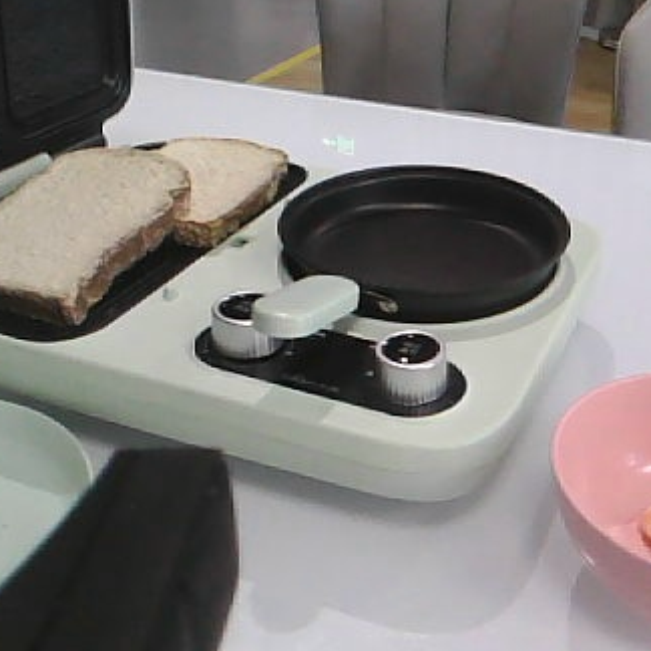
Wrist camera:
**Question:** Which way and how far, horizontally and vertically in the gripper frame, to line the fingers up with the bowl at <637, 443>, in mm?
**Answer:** Right by 81 mm / down by 169 mm.

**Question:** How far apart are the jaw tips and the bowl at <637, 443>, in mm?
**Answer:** 345 mm.

